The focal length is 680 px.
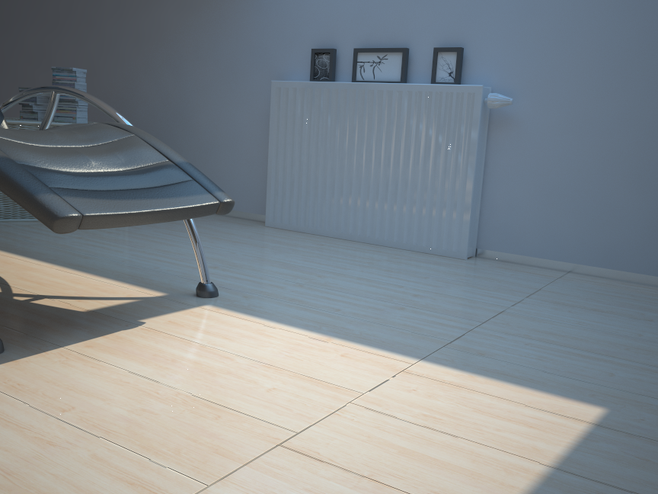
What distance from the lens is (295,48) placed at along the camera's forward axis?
369 cm

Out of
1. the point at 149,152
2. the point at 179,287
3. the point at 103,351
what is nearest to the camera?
the point at 103,351

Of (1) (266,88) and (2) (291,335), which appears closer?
(2) (291,335)

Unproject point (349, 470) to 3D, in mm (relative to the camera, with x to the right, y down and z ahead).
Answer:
(36, 388, 1176)

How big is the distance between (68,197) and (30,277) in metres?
0.86

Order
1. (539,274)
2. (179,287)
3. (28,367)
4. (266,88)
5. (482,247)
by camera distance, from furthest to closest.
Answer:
1. (266,88)
2. (482,247)
3. (539,274)
4. (179,287)
5. (28,367)

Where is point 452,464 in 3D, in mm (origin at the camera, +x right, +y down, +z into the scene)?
(223, 391, 1218)

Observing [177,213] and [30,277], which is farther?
[30,277]

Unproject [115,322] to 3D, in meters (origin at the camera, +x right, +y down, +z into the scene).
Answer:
(-0.60, 0.21, 1.92)

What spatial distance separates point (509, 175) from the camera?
3.12 meters

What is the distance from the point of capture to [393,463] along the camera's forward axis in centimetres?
121

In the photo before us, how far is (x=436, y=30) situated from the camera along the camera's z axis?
3228 millimetres

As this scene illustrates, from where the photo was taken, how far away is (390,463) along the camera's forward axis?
1208 millimetres

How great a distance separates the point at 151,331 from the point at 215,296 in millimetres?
404

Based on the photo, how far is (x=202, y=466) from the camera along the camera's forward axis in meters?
1.16

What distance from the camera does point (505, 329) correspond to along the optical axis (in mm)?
2074

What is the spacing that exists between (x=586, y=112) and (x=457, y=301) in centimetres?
114

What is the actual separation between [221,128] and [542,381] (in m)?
2.85

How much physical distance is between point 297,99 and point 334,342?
79.1 inches

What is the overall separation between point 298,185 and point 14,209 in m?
1.46

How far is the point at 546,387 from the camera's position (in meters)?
1.62

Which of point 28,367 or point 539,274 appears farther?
point 539,274

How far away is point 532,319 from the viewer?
220 centimetres
